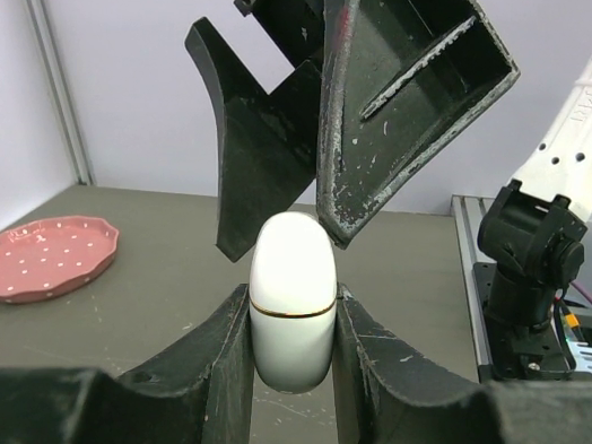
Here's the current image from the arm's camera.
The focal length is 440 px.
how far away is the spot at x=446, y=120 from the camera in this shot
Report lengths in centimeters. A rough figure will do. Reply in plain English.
14 cm from the camera.
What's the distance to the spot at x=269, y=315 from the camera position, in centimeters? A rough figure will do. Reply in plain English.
10 cm from the camera.
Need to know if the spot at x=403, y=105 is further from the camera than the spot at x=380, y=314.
No.
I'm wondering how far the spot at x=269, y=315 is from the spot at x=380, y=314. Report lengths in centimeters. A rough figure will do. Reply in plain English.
Around 42 cm, point to point.
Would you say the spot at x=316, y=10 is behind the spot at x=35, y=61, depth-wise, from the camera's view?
No.
